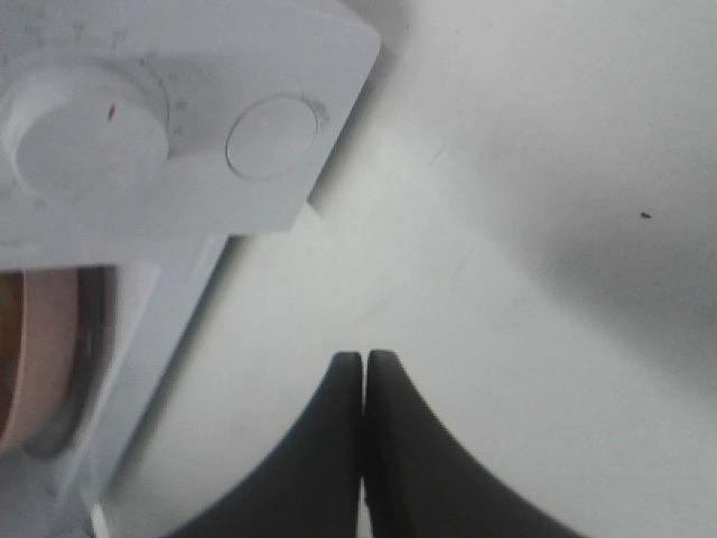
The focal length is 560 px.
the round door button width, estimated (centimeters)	3.4
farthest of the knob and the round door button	round door button
